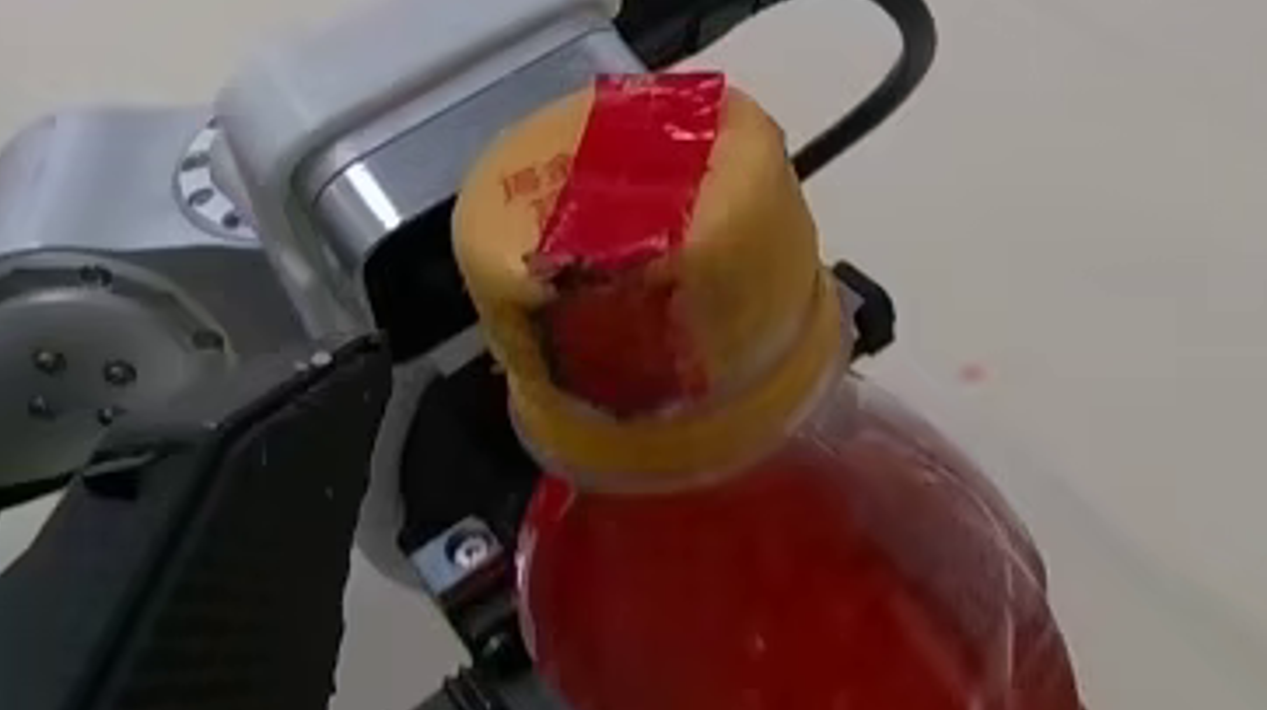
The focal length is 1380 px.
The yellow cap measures 26mm across.
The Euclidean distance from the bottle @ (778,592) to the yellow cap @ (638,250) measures 40mm.
